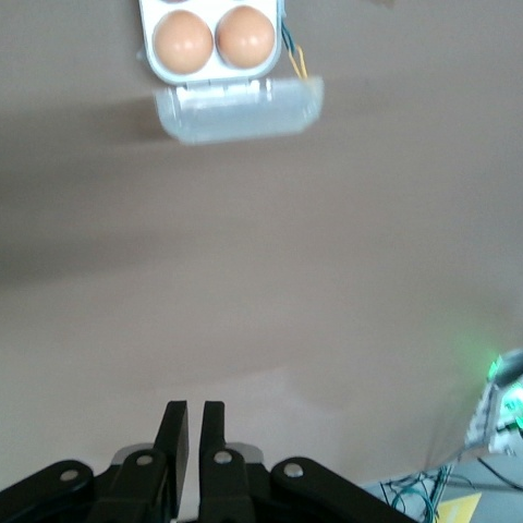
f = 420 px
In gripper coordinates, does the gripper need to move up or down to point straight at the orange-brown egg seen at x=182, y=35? up
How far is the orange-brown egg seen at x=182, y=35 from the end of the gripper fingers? 25.0 cm
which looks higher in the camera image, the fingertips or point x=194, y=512 the fingertips
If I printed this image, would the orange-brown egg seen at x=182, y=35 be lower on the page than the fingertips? no
